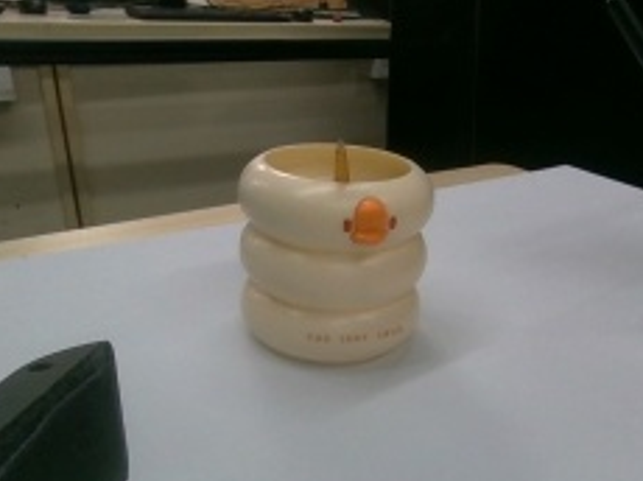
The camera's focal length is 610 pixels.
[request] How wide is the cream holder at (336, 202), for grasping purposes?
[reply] 97 mm
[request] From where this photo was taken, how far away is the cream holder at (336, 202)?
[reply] 280 mm
